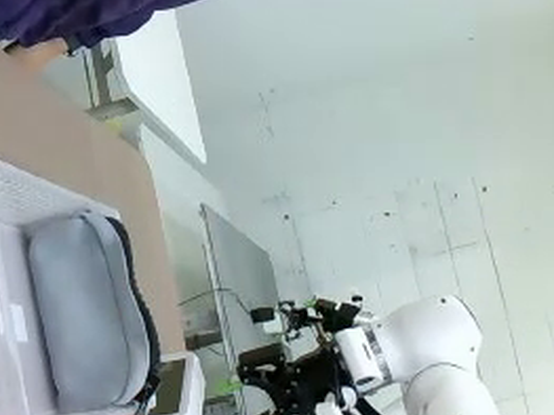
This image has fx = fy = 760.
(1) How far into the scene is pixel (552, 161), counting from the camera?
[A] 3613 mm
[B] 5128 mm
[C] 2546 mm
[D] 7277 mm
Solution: A
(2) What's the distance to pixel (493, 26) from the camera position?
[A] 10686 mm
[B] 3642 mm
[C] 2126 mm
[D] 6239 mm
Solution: B
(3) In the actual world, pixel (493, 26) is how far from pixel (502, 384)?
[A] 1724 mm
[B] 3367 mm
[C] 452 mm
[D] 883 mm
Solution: A
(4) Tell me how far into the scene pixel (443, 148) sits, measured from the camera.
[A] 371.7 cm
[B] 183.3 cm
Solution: A
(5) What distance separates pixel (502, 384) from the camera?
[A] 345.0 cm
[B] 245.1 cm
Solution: A
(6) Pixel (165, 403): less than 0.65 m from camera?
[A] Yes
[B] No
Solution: B
